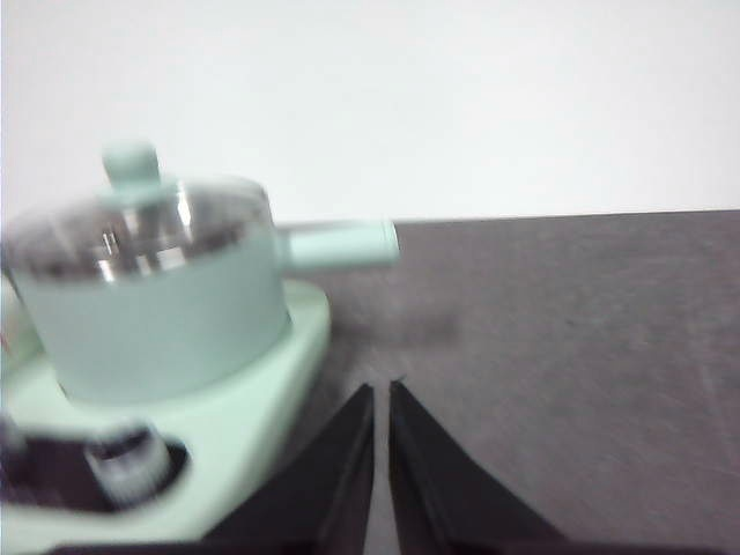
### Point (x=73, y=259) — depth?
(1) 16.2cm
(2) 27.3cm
(2) 27.3cm

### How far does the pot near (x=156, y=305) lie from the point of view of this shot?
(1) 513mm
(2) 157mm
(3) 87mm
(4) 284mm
(4) 284mm

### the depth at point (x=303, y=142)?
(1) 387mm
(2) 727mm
(2) 727mm

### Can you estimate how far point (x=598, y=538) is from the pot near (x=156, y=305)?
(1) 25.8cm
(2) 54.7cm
(1) 25.8cm

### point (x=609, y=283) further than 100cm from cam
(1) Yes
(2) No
(2) No

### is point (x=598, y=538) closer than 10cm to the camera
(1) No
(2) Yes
(1) No

